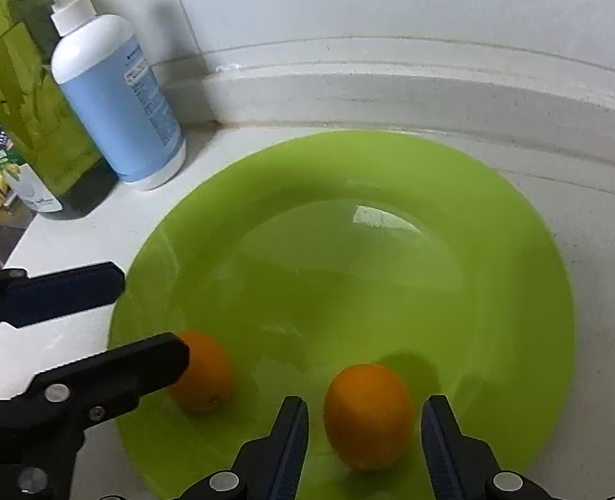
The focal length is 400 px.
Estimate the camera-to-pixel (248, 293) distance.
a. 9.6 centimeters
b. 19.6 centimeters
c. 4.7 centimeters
b
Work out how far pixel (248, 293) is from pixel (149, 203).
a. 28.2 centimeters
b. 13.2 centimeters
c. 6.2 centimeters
b
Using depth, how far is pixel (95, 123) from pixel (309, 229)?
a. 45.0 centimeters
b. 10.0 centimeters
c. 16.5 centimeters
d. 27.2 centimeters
c
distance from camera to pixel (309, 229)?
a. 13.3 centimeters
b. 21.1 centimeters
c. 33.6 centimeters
b
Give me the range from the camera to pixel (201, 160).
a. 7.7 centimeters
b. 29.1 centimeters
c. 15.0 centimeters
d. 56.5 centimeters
b
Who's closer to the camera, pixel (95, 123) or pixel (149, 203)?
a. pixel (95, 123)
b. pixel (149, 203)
a
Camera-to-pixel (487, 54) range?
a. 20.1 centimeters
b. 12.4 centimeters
a
